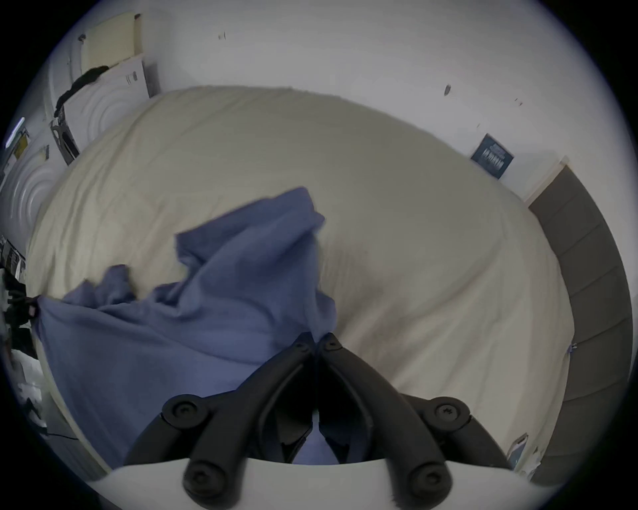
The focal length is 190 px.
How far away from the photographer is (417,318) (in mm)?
173

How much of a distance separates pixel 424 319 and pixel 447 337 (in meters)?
0.040

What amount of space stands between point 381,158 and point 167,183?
0.364 metres

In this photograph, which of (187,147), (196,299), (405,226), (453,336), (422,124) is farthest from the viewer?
(422,124)

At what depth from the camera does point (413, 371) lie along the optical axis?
0.148 metres

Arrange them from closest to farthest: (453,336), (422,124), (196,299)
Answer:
(196,299) < (453,336) < (422,124)

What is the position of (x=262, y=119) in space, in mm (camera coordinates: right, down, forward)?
(-126, -301, 333)

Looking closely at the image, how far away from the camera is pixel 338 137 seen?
32.3 cm

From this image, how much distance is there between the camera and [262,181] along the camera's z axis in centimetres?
23.1

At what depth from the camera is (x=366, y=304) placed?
0.573 ft

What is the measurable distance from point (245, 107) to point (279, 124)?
0.162 meters

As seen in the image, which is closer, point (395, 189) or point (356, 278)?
point (356, 278)

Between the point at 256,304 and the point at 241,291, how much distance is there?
1.7cm

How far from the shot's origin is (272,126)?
1.039 feet

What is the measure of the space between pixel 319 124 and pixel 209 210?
0.306 m

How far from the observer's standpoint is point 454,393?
13.6 cm

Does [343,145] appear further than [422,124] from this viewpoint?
No

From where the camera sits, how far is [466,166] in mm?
410

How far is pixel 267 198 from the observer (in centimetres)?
21.1

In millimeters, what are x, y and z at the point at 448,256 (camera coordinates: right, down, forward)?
(176, 1, 218)

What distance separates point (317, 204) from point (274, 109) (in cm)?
35.3

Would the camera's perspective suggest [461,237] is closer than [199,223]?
No

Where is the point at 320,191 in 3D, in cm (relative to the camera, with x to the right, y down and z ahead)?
(0.2, -8.3, 23.6)
